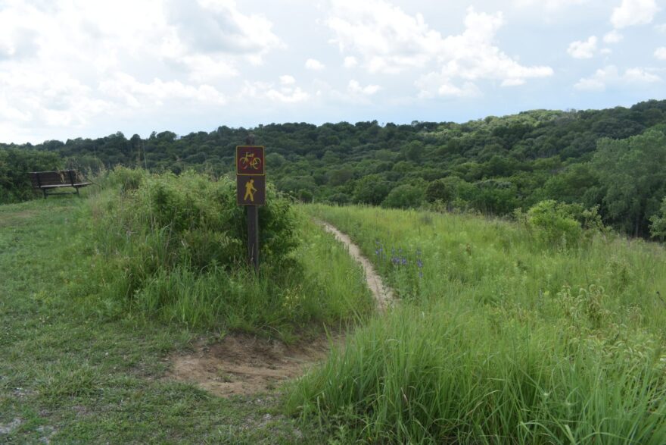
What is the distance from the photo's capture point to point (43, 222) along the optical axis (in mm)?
10055

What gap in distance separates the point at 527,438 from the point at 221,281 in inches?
147

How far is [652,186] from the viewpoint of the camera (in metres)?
41.9

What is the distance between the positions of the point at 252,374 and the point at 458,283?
2.41 m

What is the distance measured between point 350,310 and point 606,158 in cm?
4754

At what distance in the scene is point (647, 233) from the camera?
134 feet

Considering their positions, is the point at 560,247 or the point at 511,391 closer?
the point at 511,391

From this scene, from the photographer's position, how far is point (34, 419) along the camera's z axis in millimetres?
2980

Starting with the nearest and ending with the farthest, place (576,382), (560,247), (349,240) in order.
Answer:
(576,382) → (560,247) → (349,240)

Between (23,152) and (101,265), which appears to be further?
(23,152)

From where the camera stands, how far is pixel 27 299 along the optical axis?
5.21 meters

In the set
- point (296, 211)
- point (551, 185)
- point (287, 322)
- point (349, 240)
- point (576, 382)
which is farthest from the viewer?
point (551, 185)

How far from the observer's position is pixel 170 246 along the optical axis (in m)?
5.90

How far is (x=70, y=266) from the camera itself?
648cm

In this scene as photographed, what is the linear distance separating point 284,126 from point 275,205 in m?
64.8

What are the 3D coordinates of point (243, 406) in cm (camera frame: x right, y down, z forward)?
(-61, 126, 328)

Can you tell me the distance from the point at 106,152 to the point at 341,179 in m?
37.4

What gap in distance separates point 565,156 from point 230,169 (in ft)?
225

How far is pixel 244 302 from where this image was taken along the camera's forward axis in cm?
520

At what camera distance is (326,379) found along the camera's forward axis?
3152mm

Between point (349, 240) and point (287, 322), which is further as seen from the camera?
point (349, 240)

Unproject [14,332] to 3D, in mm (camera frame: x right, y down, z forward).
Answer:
(-2915, 1003, 4383)

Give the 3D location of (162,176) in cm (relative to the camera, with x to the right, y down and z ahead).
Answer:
(-276, -75, 775)
